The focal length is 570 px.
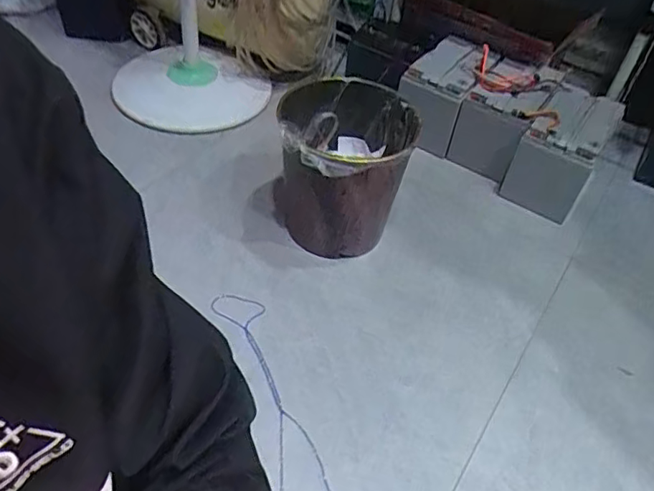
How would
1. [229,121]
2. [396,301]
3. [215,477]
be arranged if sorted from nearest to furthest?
1. [215,477]
2. [396,301]
3. [229,121]

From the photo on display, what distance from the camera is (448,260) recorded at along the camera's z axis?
1124mm

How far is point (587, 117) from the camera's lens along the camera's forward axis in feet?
3.682

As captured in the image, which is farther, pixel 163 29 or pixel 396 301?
pixel 163 29

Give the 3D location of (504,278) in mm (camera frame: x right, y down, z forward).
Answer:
(345, 65, 1101)

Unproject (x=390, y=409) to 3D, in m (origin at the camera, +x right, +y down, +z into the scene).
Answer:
(0.098, 0.254, 0.879)

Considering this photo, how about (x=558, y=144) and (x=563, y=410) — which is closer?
(x=563, y=410)

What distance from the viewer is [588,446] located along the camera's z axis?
86.9 cm

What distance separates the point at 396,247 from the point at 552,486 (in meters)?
0.504

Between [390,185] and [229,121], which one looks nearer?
[390,185]

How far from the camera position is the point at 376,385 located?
0.904m

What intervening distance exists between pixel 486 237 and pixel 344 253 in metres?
0.298

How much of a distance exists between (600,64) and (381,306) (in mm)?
1270

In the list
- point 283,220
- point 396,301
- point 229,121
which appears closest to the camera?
point 396,301

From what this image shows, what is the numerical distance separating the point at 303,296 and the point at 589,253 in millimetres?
596

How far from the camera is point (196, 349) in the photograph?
32.7 cm

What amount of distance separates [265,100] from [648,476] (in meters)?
1.112

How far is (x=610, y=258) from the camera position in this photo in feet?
3.815

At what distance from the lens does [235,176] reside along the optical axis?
130.4cm

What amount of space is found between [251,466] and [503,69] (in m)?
1.181

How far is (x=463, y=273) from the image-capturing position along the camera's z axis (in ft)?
3.574

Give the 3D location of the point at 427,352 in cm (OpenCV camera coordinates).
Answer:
(17.0, 18.1, 96.3)

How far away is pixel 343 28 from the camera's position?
159.5 cm
